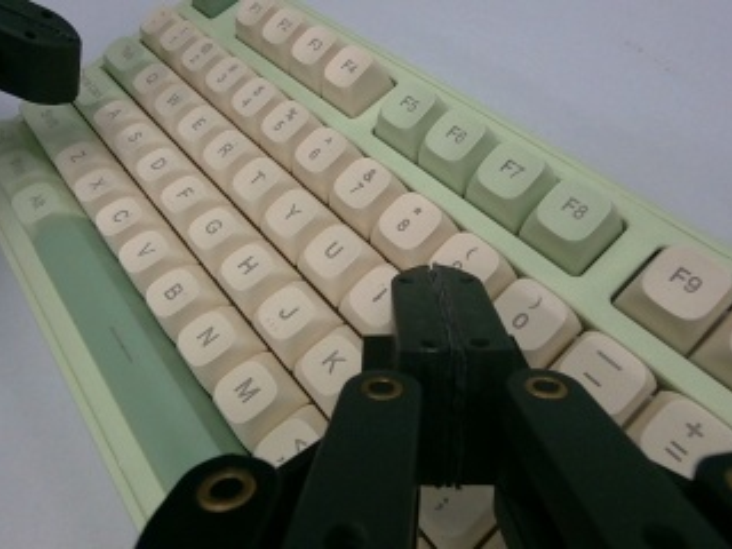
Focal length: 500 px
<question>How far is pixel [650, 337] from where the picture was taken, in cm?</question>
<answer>I'd say 10.2cm.</answer>
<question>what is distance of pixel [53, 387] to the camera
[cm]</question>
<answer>Somewhere near 16.0cm.</answer>
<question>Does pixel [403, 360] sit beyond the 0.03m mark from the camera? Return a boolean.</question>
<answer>True</answer>
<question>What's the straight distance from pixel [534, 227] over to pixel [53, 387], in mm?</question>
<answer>It comes to 153mm.</answer>
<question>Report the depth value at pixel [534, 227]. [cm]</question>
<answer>The camera is 11.6cm from pixel [534, 227].</answer>
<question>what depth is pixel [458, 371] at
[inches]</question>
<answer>About 2.9in.</answer>
